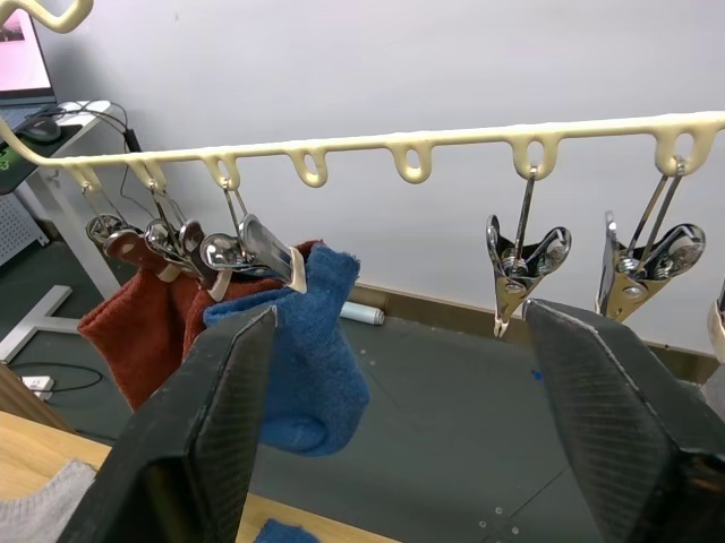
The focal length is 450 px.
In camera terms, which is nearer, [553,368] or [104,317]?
[553,368]

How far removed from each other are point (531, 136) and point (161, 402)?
0.460ft

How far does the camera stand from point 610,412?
0.070 meters

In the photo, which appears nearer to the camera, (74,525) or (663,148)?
(74,525)

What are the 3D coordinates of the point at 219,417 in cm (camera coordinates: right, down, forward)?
(-2.1, 2.2, 6.7)

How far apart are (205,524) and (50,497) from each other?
1.005 ft

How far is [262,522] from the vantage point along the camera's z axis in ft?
0.905

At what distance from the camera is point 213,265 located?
169 mm

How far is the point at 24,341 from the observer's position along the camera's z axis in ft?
4.440

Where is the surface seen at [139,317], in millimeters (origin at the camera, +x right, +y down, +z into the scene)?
(-102, 21, 207)

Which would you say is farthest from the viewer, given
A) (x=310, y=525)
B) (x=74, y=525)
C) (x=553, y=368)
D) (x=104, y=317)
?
(x=310, y=525)

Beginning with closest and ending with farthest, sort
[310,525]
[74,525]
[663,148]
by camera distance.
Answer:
[74,525], [663,148], [310,525]

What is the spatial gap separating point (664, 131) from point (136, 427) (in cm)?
16.4

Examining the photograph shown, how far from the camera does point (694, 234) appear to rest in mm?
149

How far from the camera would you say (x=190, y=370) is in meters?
0.072

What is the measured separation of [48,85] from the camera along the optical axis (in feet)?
3.255

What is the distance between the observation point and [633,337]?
0.244 ft

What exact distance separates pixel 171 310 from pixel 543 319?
0.175 m

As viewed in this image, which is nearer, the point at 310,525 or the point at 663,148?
the point at 663,148

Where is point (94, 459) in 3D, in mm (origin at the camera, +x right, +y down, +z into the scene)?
(-189, 135, 315)

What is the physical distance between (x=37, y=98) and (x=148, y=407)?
1.250 meters

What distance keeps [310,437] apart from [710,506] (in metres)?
0.157

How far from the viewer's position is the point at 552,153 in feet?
0.520
